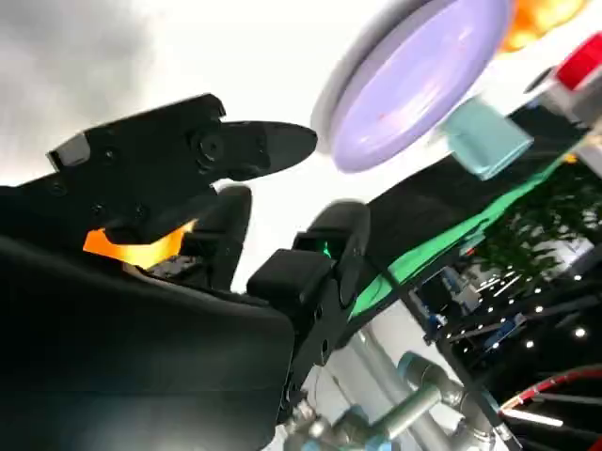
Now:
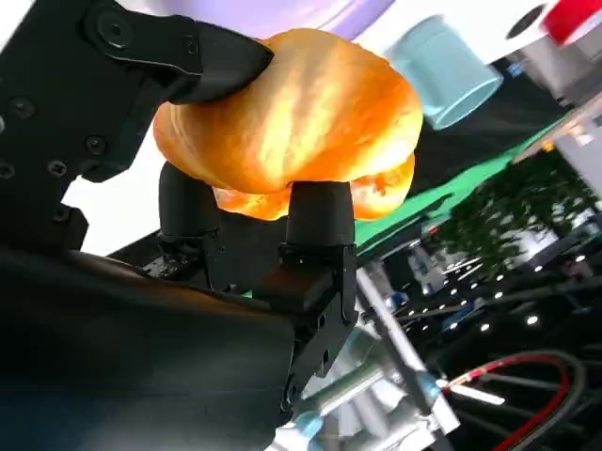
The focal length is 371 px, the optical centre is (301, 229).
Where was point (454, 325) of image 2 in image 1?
[496, 345]
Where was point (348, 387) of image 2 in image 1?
[409, 411]
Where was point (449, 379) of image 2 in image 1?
[499, 402]
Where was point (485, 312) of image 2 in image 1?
[528, 328]
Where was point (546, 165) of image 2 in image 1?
[570, 174]
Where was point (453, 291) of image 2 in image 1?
[490, 309]
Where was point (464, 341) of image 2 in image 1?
[509, 361]
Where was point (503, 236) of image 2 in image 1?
[536, 248]
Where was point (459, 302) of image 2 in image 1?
[498, 319]
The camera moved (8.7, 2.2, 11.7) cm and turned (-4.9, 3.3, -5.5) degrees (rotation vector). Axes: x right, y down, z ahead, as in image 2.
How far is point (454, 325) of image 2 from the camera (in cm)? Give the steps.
Same point in image 1: (496, 345)
Lens distortion: small
Corrected for the turn = (496, 345) rotated by (4.9, -3.3, 5.5) degrees = (455, 325)
Shift in x = 455 - 454 = 1 px, too small to triangulate
Estimated depth ≈ 527.7 cm
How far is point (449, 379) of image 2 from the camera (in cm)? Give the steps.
Same point in image 1: (499, 402)
Lens distortion: small
Corrected for the turn = (499, 402) rotated by (4.9, -3.3, 5.5) degrees = (451, 377)
Shift in x = 451 - 449 = 2 px, too small to triangulate
Estimated depth ≈ 515.3 cm
